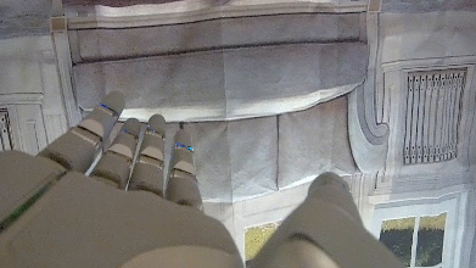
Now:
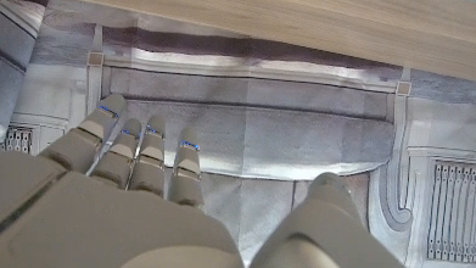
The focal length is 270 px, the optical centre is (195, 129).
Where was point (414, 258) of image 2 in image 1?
[392, 167]
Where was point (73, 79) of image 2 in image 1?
[39, 50]
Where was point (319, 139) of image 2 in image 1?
[297, 70]
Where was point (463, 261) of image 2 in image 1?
[435, 161]
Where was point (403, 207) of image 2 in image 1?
[380, 122]
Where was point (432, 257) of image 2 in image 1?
[408, 162]
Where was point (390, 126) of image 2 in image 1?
[363, 45]
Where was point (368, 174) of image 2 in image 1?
[346, 97]
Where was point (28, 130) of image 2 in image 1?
[3, 111]
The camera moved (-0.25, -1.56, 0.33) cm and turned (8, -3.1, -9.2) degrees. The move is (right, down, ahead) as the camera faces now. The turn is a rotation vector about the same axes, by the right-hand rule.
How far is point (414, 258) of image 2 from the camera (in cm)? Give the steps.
Same point in image 1: (392, 167)
Lens distortion: small, but non-square pixels can throw off triangulation
Estimated depth ~ 57.7 cm
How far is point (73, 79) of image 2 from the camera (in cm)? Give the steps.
Same point in image 1: (39, 50)
Lens distortion: small, but non-square pixels can throw off triangulation
Estimated depth ~ 51.5 cm
